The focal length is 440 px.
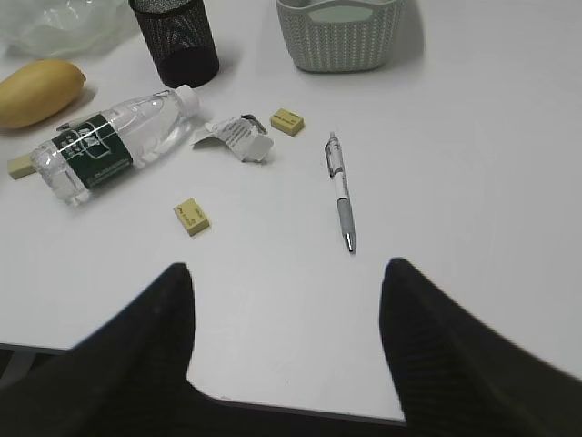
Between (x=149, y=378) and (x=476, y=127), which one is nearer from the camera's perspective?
(x=149, y=378)

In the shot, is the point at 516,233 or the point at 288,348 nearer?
the point at 288,348

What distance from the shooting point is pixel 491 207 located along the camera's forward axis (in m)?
0.402

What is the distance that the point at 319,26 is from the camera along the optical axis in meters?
0.482

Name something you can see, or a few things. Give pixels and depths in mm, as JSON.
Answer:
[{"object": "eraser", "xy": [193, 217], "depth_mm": 418}]

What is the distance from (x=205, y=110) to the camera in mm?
527

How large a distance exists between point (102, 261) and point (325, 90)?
0.304 m

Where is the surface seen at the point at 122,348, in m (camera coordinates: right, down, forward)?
(-0.030, 0.025, 0.078)

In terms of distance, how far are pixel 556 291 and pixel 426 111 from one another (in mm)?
224

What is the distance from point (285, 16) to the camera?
48.8cm

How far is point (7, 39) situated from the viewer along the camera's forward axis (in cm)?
61.8

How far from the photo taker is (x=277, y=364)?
0.338m

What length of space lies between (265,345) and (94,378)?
0.292 meters

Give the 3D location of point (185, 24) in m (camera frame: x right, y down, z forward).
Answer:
(-0.119, -0.195, 0.494)

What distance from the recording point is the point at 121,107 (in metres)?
0.461

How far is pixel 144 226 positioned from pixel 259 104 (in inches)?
7.69

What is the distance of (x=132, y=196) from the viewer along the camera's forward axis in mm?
457
